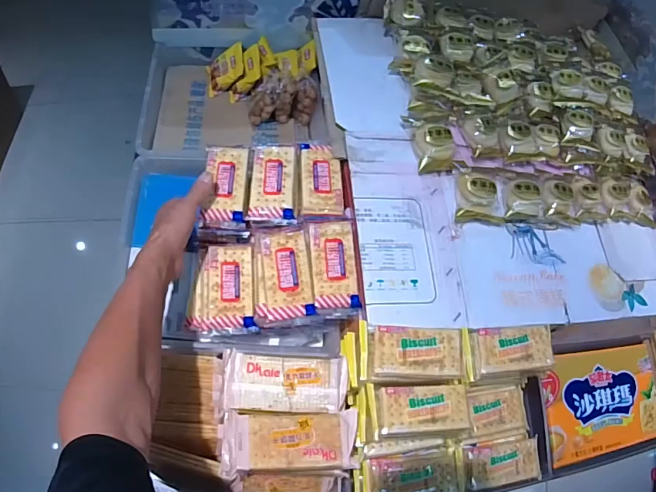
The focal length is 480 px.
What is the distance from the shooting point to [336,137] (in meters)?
0.646

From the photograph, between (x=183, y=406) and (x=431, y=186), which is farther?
(x=431, y=186)

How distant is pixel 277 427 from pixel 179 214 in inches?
10.23

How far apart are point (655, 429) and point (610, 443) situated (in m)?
0.114

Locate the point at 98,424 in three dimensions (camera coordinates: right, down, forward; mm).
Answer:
(-174, 137, 316)

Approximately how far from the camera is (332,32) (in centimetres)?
74.4

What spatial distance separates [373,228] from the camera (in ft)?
1.918

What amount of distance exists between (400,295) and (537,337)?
7.29 inches

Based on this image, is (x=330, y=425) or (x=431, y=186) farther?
(x=431, y=186)

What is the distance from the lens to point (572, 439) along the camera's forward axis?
1.976 ft

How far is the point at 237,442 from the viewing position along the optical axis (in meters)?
0.456

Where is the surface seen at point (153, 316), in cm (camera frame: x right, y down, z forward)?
(-16.6, 6.8, 43.2)

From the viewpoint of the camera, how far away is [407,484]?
51.4 centimetres

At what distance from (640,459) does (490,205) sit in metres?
1.463

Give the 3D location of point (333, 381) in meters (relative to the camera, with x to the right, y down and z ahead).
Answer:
(0.008, 0.152, 0.521)

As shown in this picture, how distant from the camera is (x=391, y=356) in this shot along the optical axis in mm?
502

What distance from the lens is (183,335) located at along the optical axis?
0.592 meters

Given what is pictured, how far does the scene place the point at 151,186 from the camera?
68.3cm

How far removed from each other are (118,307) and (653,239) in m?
0.807

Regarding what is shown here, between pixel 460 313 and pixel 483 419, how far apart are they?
5.87 inches
